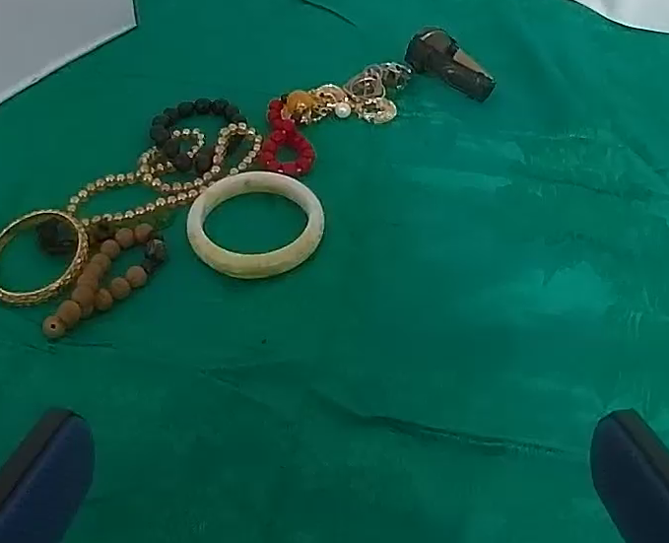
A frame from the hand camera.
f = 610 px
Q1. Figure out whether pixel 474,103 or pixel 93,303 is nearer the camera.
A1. pixel 93,303

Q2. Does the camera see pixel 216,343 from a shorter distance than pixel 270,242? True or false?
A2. true

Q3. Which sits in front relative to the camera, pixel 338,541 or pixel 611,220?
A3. pixel 338,541

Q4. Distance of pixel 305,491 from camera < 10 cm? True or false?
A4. false

